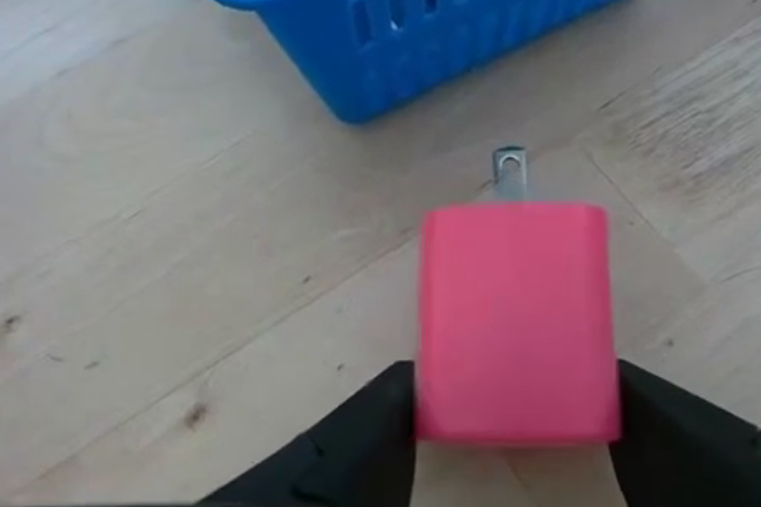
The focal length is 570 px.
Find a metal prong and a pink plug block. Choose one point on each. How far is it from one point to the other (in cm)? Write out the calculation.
Metal prong: pixel (509, 158), depth ≈ 13.2 cm
Pink plug block: pixel (516, 359), depth ≈ 8.6 cm
Gap in the image plane ≈ 4.1 cm
Depth gap = 13.2 − 8.6 = 4.6 cm
Straight-line distance = √(gap in the image plane² + depth gap²) = √(4.1² + 4.6²) = 6.2 cm
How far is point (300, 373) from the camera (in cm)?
11.7
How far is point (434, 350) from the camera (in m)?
0.088
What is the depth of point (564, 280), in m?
0.089
